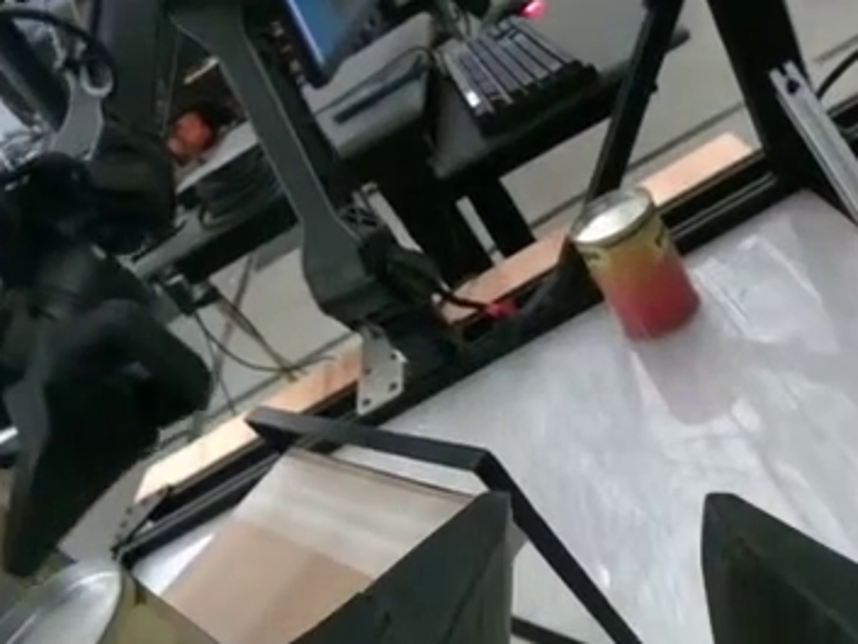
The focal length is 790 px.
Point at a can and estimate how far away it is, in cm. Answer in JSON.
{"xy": [618, 234], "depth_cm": 56.7}
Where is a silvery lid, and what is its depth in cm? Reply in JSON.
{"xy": [40, 640], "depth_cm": 23.5}
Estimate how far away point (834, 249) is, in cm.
59.0
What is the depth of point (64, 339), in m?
0.32
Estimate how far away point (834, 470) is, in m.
0.45
